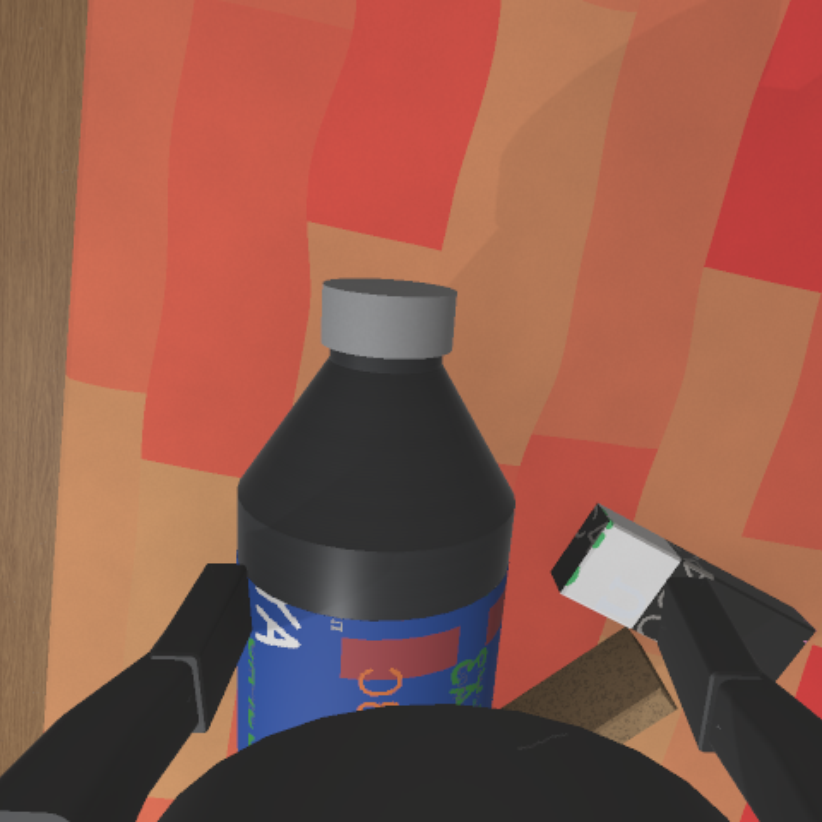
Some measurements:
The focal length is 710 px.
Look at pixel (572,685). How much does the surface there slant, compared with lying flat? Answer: 90°
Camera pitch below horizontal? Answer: 73°
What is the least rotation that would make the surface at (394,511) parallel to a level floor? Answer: 33°
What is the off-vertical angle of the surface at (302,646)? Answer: 63°
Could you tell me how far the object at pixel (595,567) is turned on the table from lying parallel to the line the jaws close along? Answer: 30°
